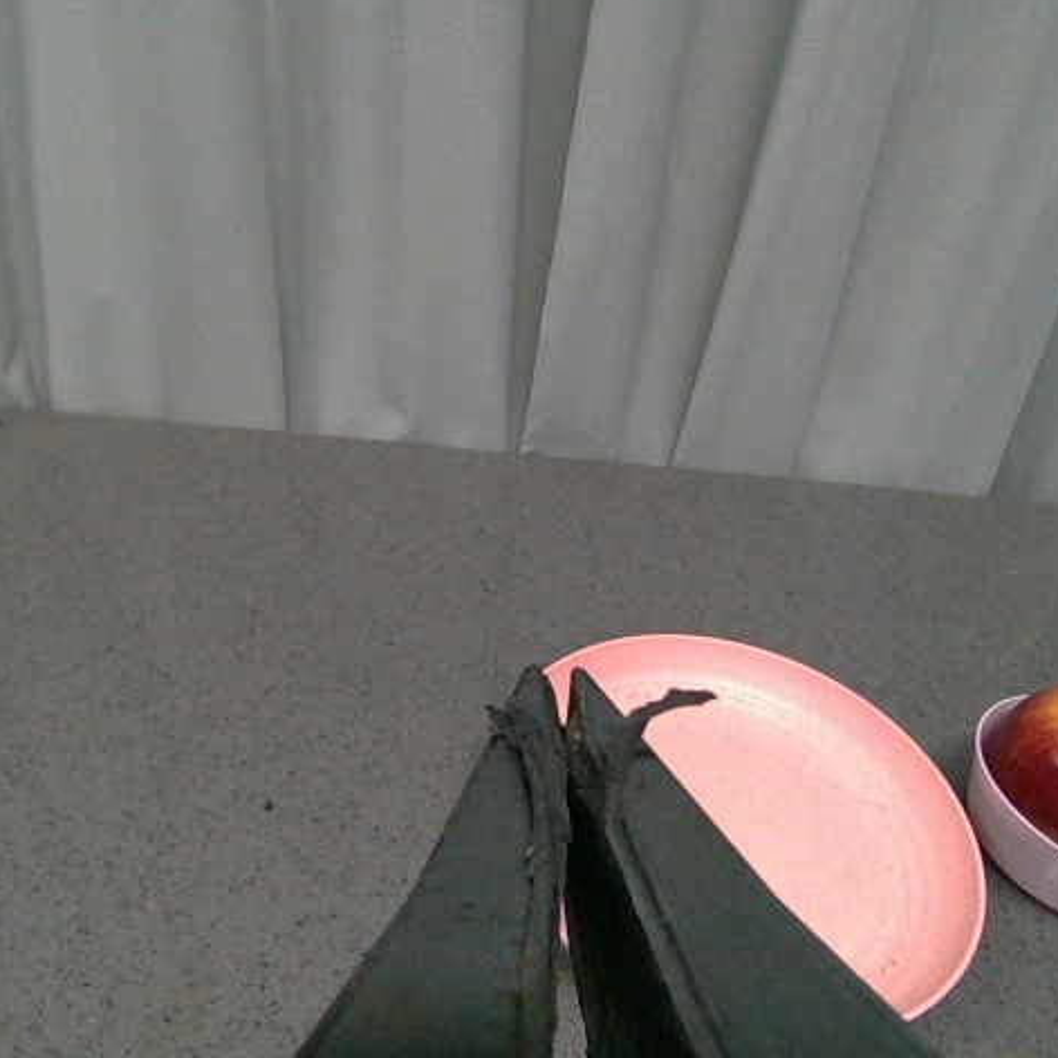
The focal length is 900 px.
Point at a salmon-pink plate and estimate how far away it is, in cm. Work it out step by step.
Location: (817, 787)
Edge pixels: (636, 637), (978, 940)
Span in pixels = √((978 - 636)² + (940 - 637)²) = 457 px
Actual span ≈ 21.3 cm
Depth = focal length · actual span / span in pixels = 900 · 21.3 / 457 = 41.9 cm
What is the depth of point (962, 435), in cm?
72.4
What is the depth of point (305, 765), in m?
0.46
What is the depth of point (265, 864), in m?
0.41
